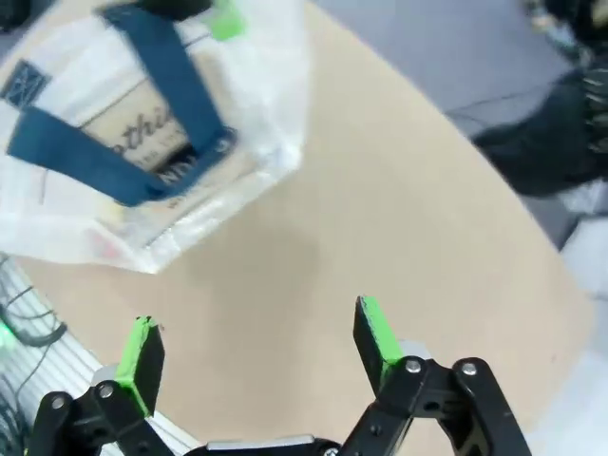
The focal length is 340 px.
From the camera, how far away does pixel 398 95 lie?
48.5 centimetres

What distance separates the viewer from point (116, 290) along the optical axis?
446 millimetres

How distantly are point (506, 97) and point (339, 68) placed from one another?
1.451 m

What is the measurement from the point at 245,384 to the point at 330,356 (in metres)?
0.127

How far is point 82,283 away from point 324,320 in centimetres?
36.3

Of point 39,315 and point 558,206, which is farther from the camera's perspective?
point 558,206

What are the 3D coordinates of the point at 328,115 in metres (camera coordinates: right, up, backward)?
(0.034, 0.173, -0.478)

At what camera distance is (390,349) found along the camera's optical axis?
11.2 cm

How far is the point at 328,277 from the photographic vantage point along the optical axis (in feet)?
1.528

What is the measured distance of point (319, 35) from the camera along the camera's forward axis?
0.484m

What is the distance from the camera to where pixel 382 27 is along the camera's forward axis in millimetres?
1437

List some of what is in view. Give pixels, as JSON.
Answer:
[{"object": "bag", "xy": [143, 142]}]

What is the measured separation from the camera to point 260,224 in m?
0.464

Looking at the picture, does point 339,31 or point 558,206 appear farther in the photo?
point 558,206

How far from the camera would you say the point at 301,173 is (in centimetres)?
47.1

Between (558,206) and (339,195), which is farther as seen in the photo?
(558,206)

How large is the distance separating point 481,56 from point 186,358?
1851 millimetres

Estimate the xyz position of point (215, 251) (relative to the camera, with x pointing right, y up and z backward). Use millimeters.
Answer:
(-122, -23, -459)
